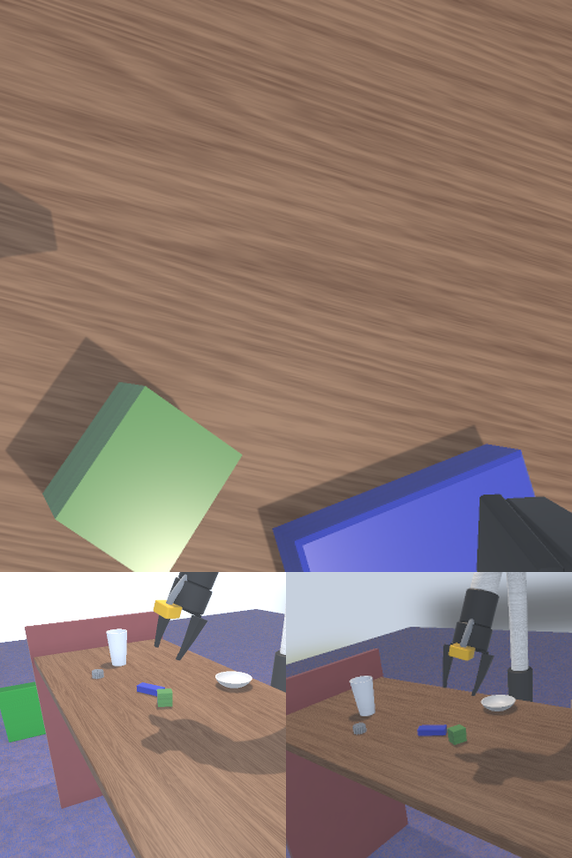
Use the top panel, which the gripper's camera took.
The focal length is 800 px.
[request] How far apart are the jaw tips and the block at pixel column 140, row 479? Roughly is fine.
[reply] Around 10 cm
